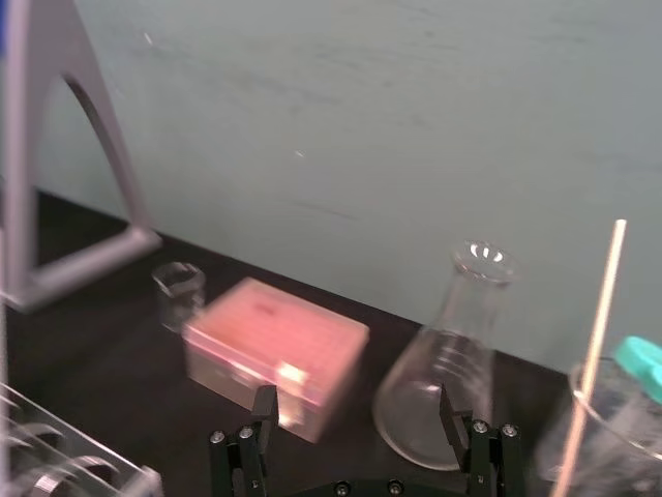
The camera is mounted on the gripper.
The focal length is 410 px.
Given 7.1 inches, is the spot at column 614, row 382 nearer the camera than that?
no
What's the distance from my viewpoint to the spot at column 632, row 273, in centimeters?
It's about 55.7 centimeters away.
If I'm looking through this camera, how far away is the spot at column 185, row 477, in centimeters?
Roughly 25.6 centimeters from the viewpoint.
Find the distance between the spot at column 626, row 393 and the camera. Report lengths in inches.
9.4 inches or so.
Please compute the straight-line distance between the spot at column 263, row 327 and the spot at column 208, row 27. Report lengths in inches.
Close to 22.5 inches.
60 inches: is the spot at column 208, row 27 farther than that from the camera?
no
